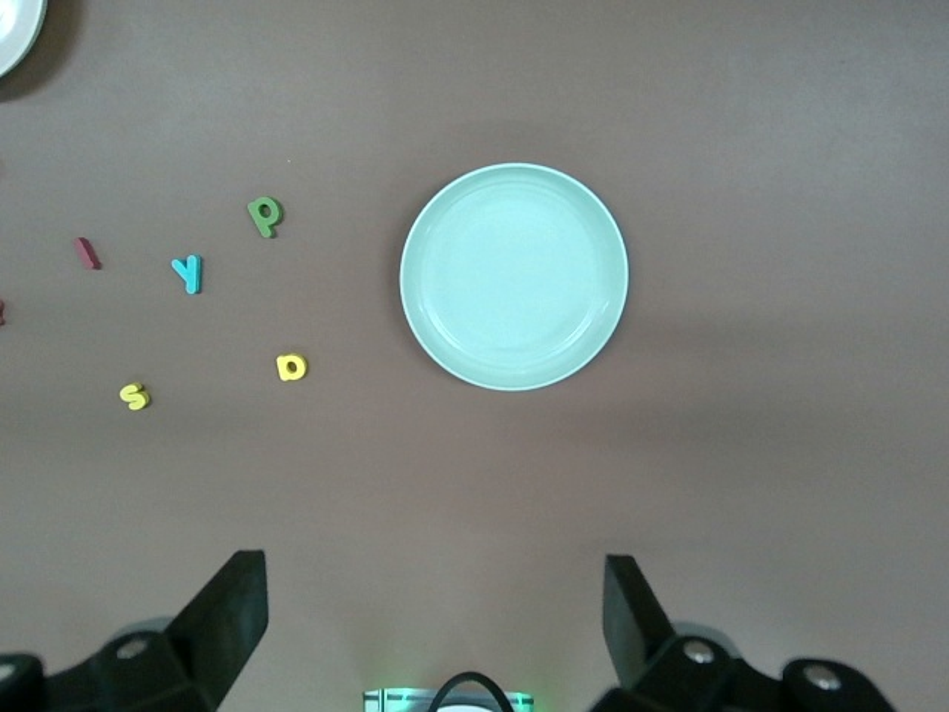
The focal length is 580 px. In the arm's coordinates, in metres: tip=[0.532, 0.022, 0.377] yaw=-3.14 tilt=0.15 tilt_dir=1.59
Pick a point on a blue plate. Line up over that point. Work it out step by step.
Blue plate: at (515, 275)
Where the gripper would land: (460, 317)
Offset right in the picture ≈ 0.050 m
Offset up in the picture ≈ 0.038 m
Picture right, in the arm's axes = (cos(yaw), sin(yaw)) = (cos(-3.14), sin(-3.14)) = (-1.000, -0.002)
Picture up, in the arm's axes = (-sin(yaw), cos(yaw)) = (0.002, -1.000)
Move = offset right × picture right + offset up × picture up = 0.050 × (-1.000, -0.002) + 0.038 × (0.002, -1.000) = (-0.050, -0.038) m
Target = tip + move = (0.532, 0.022) + (-0.050, -0.038) = (0.482, -0.016) m
Length of the move = √((-0.050)² + (-0.038)²) = 0.063 m
Lined up before the move (within 0.02 m)? 0.063 ≥ 0.02, so no
